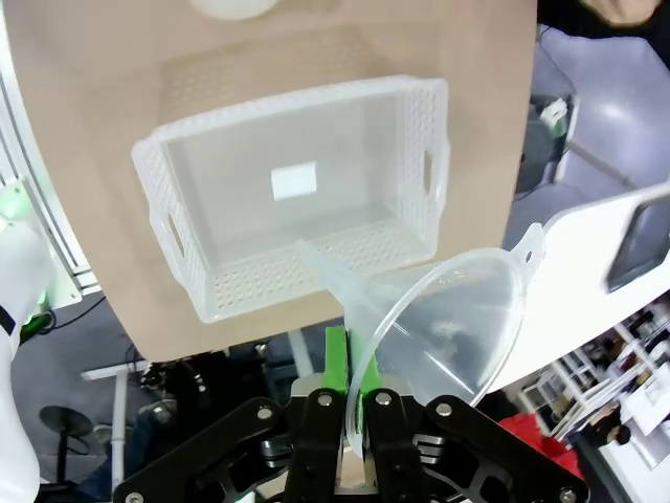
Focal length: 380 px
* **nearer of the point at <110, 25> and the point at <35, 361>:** point at <110, 25>
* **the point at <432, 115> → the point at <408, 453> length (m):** 0.33
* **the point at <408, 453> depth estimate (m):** 0.08
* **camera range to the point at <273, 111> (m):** 0.31
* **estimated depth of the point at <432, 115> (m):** 0.35
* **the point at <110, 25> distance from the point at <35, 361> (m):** 1.87
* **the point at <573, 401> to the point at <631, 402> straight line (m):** 0.89
